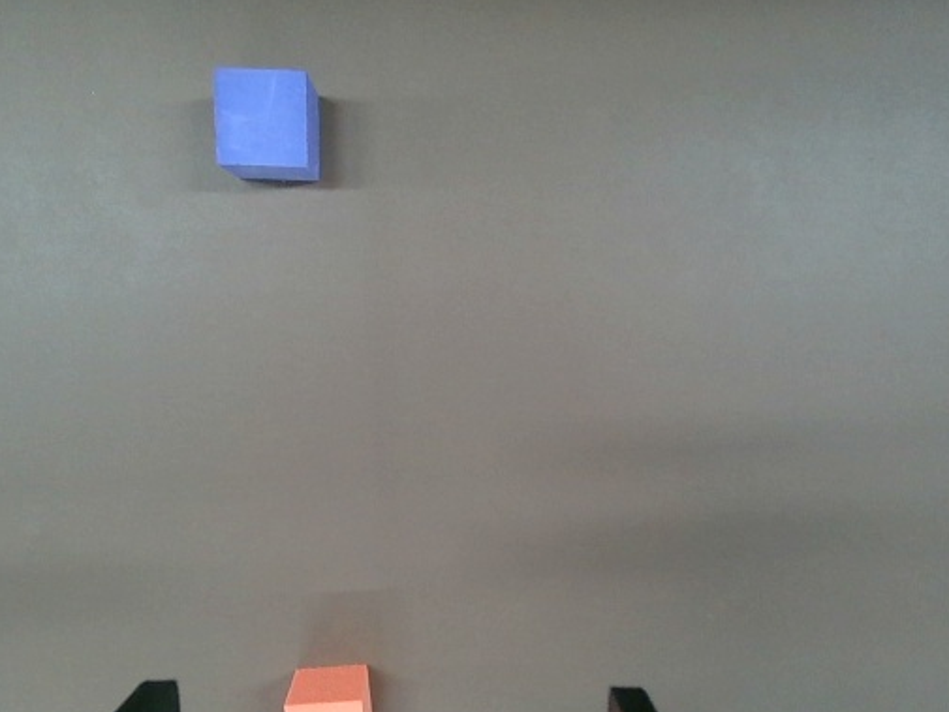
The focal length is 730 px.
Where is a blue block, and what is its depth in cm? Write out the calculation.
Pixel: (265, 108)
Endpoints: (215, 124), (318, 124)
Size in pixels = 318 - 215 = 103 px
Physical size ≈ 6.7 cm
Depth = focal length × physical size / size in pixels = 730 × 6.7 / 103 = 47.5 cm
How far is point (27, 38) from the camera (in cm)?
50.9
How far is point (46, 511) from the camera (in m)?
0.57
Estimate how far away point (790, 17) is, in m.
0.53
